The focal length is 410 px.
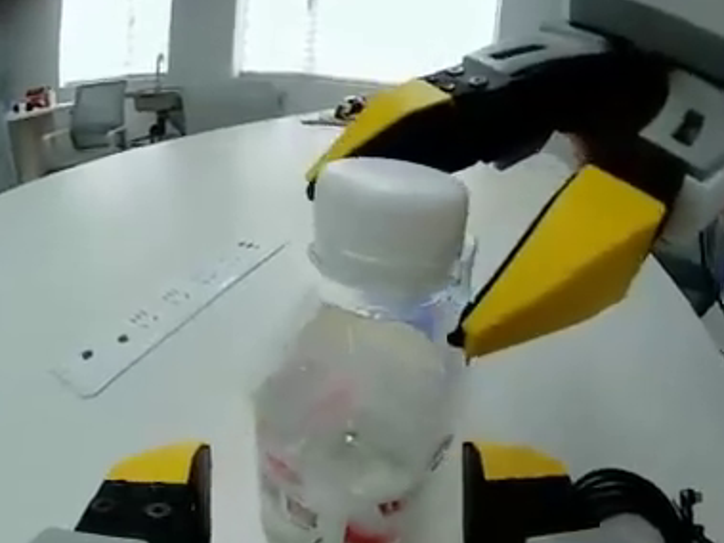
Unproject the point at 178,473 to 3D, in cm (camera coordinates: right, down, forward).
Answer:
(-4.4, 5.0, 8.2)

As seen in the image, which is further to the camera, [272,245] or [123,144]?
[123,144]

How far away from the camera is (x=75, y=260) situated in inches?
14.26

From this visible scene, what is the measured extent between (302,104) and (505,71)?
2.624 metres

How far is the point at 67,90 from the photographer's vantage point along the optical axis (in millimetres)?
3030

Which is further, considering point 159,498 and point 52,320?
point 52,320

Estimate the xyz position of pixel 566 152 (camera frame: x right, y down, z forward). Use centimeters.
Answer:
(121.3, -69.6, 208.6)

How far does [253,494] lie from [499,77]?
21.7cm

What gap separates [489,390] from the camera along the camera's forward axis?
28.1 centimetres

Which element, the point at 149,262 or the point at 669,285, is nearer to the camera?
the point at 149,262

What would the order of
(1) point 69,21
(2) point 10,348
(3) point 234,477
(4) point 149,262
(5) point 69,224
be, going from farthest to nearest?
(1) point 69,21, (5) point 69,224, (4) point 149,262, (2) point 10,348, (3) point 234,477

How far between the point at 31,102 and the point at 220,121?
1722 millimetres

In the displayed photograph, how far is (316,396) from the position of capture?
8.5 cm

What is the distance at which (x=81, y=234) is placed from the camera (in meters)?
0.420

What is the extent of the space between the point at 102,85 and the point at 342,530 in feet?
10.357

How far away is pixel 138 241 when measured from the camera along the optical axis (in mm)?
419

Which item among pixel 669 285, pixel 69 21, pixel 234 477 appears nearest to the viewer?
pixel 234 477

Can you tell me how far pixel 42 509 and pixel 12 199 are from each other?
2.080ft

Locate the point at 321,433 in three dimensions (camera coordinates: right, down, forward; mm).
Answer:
(-9, 36, 86)

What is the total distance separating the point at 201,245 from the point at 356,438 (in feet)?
1.299

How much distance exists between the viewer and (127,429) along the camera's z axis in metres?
0.202

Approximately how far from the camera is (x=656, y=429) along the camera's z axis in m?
0.243

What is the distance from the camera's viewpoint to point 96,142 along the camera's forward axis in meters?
2.258
